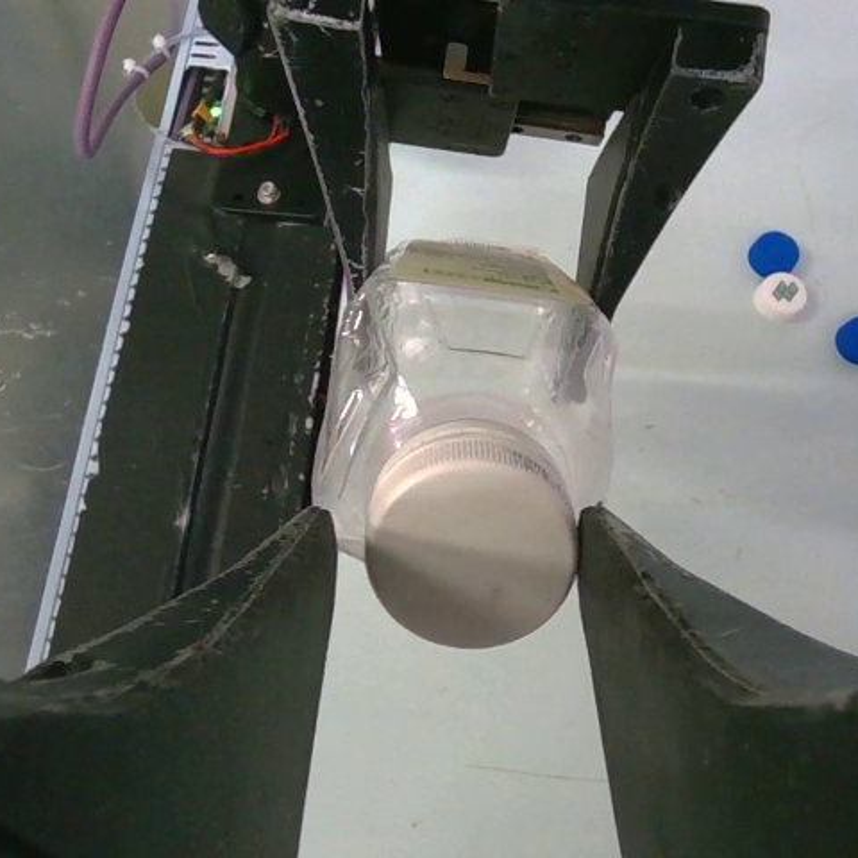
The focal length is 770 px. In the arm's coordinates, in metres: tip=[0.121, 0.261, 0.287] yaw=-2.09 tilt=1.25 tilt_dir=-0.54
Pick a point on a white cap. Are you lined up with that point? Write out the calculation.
White cap: at (469, 510)
Going straight down, the gripper lands at: (453, 522)
Error right in the picture ≈ 0.002 m
Error up in the picture ≈ -0.001 m
Picture right, in the arm's axes = (cos(yaw), sin(yaw)) = (cos(-2.09), sin(-2.09)) = (-0.496, -0.868)
Picture up, in the arm's axes = (-sin(yaw), cos(yaw)) = (0.868, -0.496)
Move = error right × picture right + error up × picture up = 0.002 × (-0.496, -0.868) + (-0.001) × (0.868, -0.496) = (-0.002, -0.001) m
Goal = tip + move = (0.121, 0.261) + (-0.002, -0.001) = (0.119, 0.260) m
Length of the move = √((-0.002)² + (-0.001)²) = 0.002 m
Lined up (within 0.02 m)? 0.002 < 0.02, so yes
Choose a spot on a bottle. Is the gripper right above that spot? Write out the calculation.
Bottle: at (463, 460)
Going straight down, the gripper lands at: (453, 522)
Error right in the picture ≈ 0.001 m
Error up in the picture ≈ 0.006 m
Picture right, in the arm's axes = (cos(yaw), sin(yaw)) = (cos(-2.09), sin(-2.09)) = (-0.496, -0.868)
Picture up, in the arm's axes = (-sin(yaw), cos(yaw)) = (0.868, -0.496)
Move = error right × picture right + error up × picture up = 0.001 × (-0.496, -0.868) + 0.006 × (0.868, -0.496) = (0.005, -0.004) m
Goal = tip + move = (0.121, 0.261) + (0.005, -0.004) = (0.126, 0.257) m
Length of the move = √(0.005² + (-0.004)²) = 0.006 m
Lined up (within 0.02 m)? 0.006 < 0.02, so yes
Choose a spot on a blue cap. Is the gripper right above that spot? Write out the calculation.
Blue cap: at (774, 254)
Going straight down, the gripper lands at: (453, 522)
Error right in the picture ≈ 0.221 m
Error up in the picture ≈ 0.245 m
Picture right, in the arm's axes = (cos(yaw), sin(yaw)) = (cos(-2.09), sin(-2.09)) = (-0.496, -0.868)
Picture up, in the arm's axes = (-sin(yaw), cos(yaw)) = (0.868, -0.496)
Move = error right × picture right + error up × picture up = 0.221 × (-0.496, -0.868) + 0.245 × (0.868, -0.496) = (0.103, -0.313) m
Goal = tip + move = (0.121, 0.261) + (0.103, -0.313) = (0.224, -0.052) m
Length of the move = √(0.103² + (-0.313)²) = 0.330 m
Lined up (within 0.02 m)? 0.330 ≥ 0.02, so no
